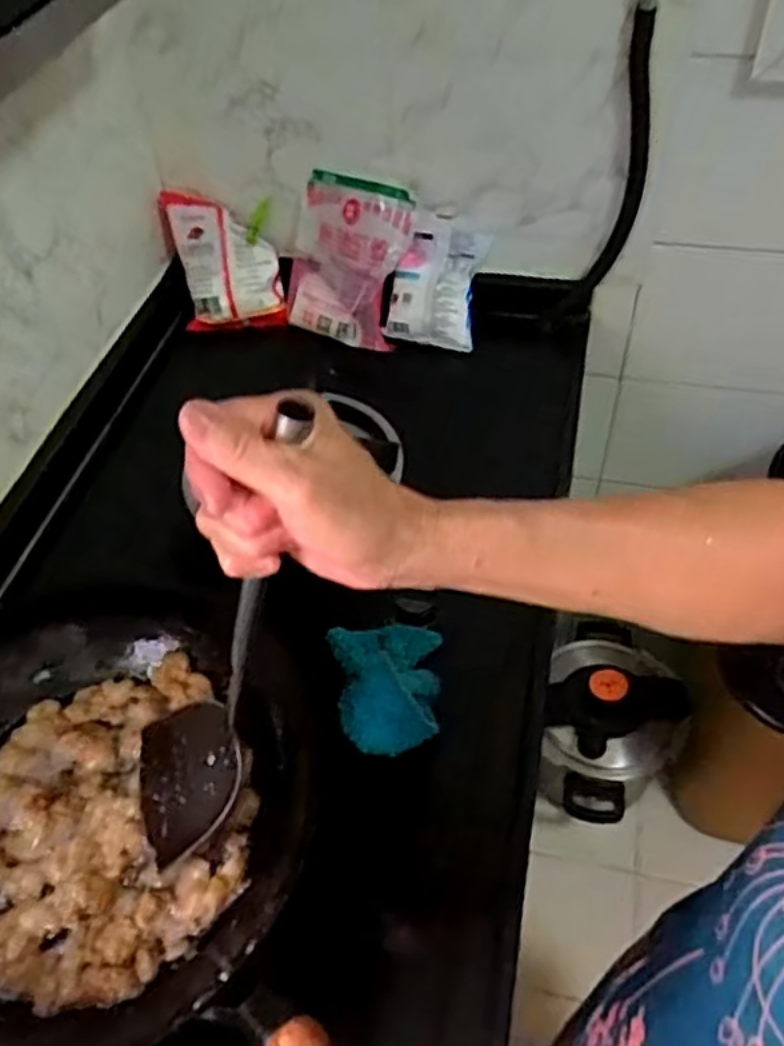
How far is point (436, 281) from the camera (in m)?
1.02
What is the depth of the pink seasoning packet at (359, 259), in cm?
103.7
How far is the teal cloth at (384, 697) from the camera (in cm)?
66.5
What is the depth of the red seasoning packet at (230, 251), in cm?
107.8
